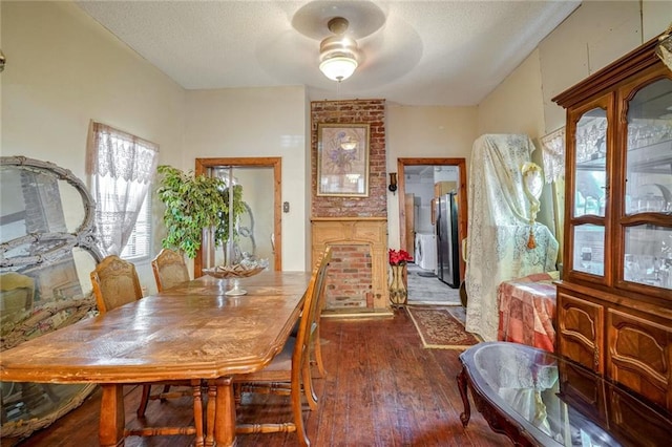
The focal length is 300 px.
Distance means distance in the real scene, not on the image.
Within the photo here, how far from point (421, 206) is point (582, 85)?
292 inches

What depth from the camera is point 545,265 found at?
2.78 meters

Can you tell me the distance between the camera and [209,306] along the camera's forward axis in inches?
66.1

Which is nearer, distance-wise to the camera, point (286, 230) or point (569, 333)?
point (569, 333)

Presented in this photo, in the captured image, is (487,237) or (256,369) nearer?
(256,369)

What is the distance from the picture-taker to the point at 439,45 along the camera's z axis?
2.90 metres

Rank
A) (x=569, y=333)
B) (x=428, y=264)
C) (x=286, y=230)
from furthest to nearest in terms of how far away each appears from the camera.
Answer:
(x=428, y=264) > (x=286, y=230) > (x=569, y=333)

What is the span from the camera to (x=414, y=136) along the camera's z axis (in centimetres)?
450

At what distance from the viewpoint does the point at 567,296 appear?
1776 mm

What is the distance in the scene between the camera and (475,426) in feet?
5.91

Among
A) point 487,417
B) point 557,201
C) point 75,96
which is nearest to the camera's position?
point 487,417

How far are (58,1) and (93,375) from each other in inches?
111

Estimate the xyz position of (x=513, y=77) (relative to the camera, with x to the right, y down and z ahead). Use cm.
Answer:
(207, -170, 347)

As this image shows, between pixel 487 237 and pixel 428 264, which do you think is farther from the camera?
pixel 428 264

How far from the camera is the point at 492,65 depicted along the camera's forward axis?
3326mm

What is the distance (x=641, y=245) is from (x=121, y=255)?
147 inches

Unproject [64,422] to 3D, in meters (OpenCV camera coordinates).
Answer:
(-1.70, 1.24, 1.86)

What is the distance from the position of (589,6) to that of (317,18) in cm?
215

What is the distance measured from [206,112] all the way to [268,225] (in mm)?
1677

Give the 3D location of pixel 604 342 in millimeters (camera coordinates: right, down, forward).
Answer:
(1360, 604, 1512)

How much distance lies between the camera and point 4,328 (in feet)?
5.72

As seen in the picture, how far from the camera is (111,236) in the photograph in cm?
265

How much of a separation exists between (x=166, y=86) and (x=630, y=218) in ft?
14.1
